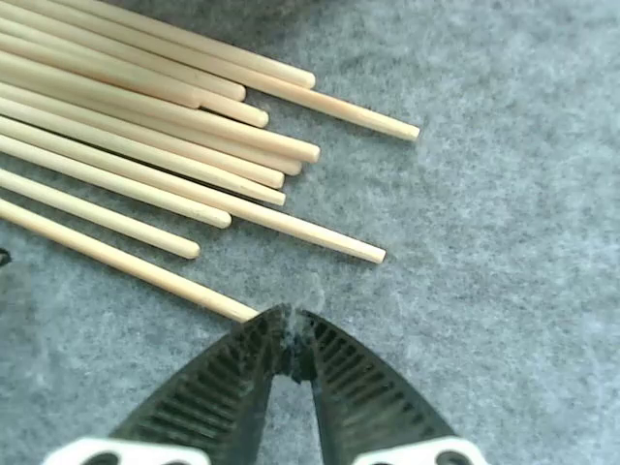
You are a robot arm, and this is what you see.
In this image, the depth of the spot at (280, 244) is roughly 14.2 cm.
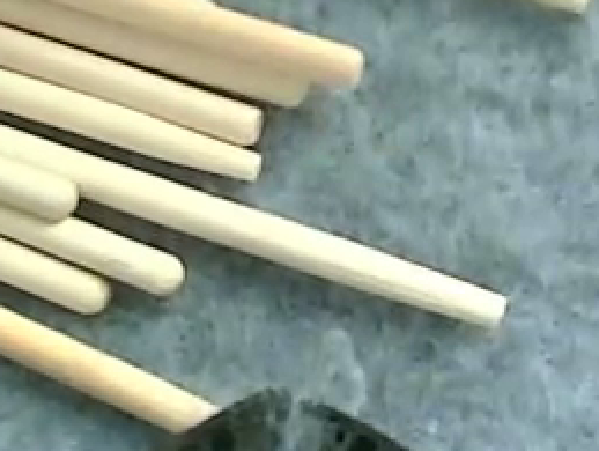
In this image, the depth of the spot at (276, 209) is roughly 14.3 cm.
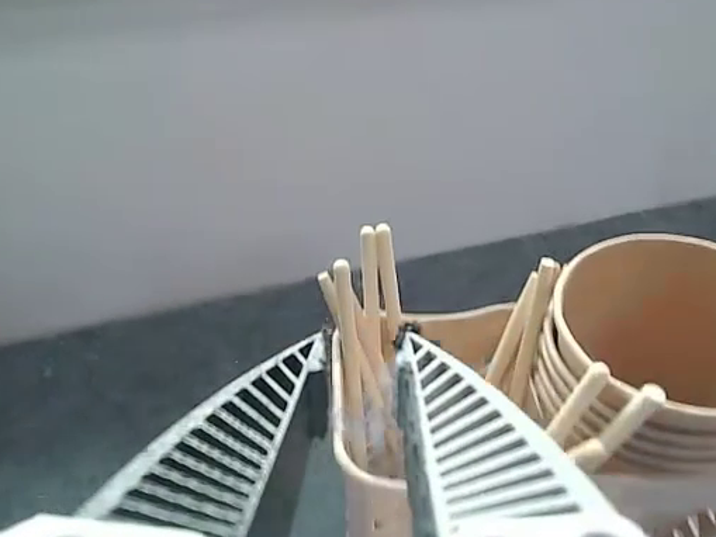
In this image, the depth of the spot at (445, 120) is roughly 44.1 cm.
